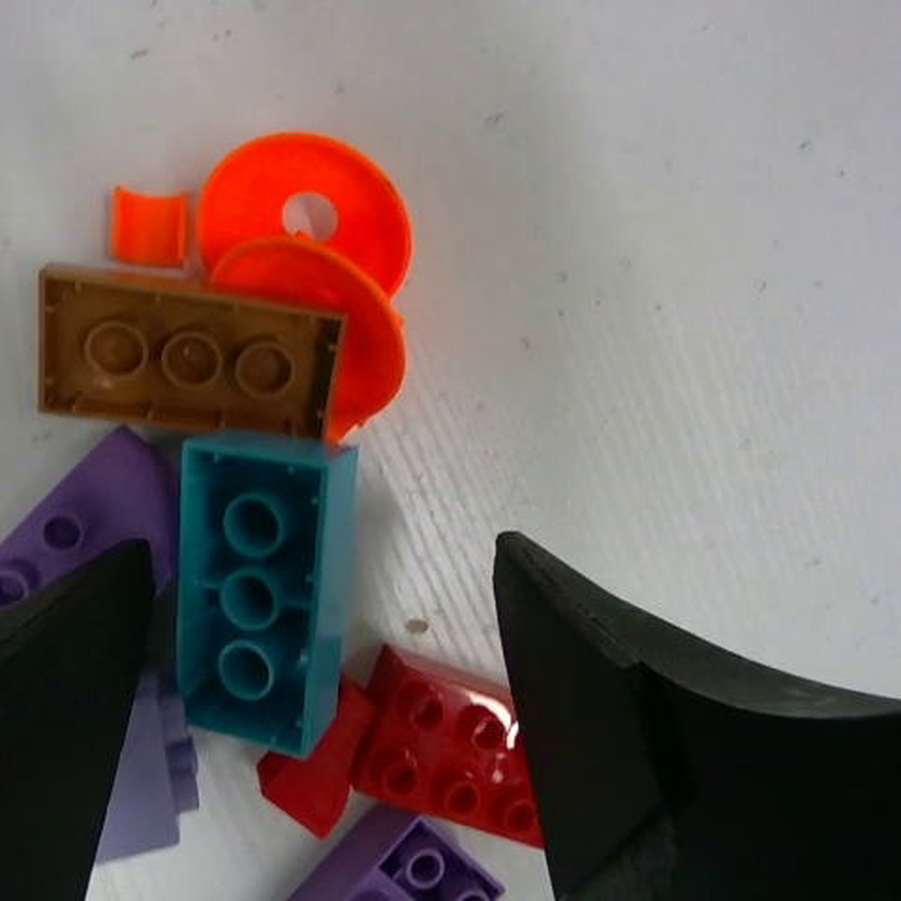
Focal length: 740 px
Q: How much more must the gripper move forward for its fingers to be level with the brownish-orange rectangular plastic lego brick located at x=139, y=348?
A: It's 4.0 cm.
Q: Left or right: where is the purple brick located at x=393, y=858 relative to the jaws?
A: Looks like right.
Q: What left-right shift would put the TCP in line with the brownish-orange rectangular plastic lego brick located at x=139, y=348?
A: 4.0 cm left, approximately.
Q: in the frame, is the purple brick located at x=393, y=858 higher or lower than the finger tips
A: The purple brick located at x=393, y=858 is lower in the frame.
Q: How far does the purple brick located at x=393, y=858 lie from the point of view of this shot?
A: It's 17.8 cm away.
